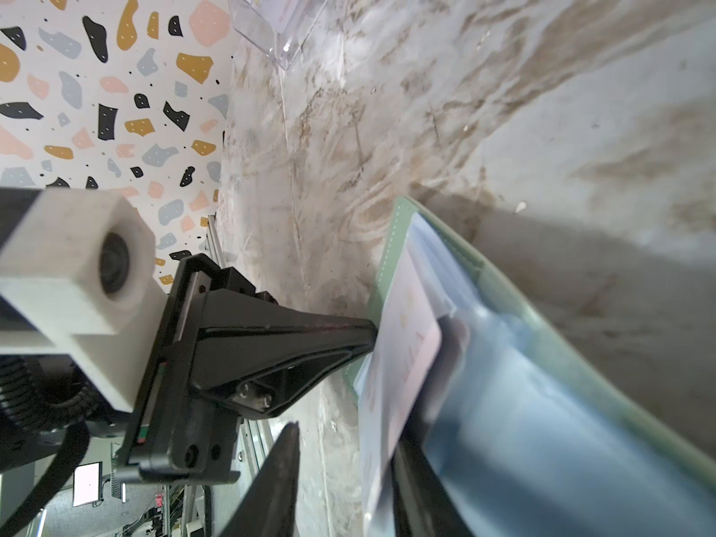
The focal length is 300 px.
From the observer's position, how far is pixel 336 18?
7.55 inches

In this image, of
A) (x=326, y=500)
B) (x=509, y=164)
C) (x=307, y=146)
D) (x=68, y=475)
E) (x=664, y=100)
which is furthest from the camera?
(x=307, y=146)

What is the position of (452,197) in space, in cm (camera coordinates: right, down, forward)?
(3.6, -2.6, 11.7)

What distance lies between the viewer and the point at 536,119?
9.3cm

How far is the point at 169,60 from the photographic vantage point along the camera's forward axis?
0.466 meters

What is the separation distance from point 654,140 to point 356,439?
166mm

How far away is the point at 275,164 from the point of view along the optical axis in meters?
0.283

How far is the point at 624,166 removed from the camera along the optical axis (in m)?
0.077

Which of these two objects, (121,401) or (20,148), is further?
(20,148)

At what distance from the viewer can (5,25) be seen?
373 millimetres

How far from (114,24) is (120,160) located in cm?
18.8

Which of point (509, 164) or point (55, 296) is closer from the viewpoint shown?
point (55, 296)

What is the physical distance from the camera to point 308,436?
0.219m

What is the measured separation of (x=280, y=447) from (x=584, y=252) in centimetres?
9.4

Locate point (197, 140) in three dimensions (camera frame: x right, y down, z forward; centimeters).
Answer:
(-29.9, -22.2, 54.1)

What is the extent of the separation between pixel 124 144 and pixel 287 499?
0.624m

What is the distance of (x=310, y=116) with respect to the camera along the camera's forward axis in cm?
22.1
